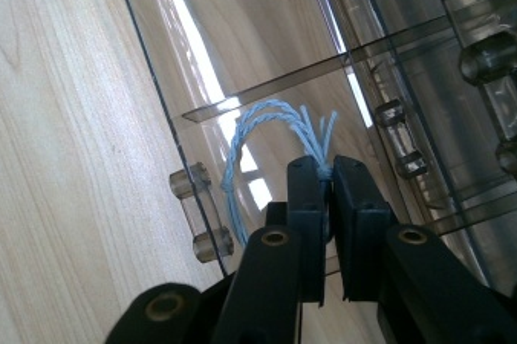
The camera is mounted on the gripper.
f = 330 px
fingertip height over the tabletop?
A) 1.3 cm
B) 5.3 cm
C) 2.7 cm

B

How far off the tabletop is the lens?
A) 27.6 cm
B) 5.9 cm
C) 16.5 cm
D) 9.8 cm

C

